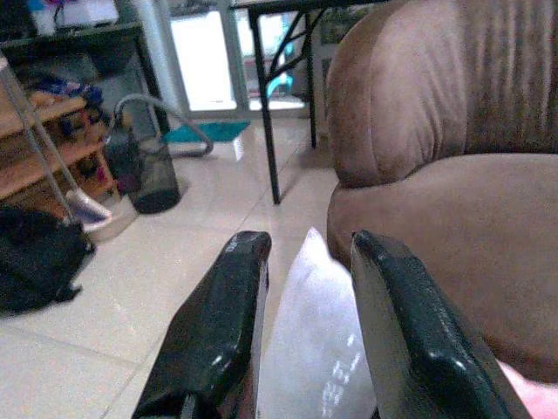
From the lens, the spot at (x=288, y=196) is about 134.2 cm away.
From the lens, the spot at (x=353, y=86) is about 60.6 cm away.
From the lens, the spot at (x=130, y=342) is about 87.0 cm away.
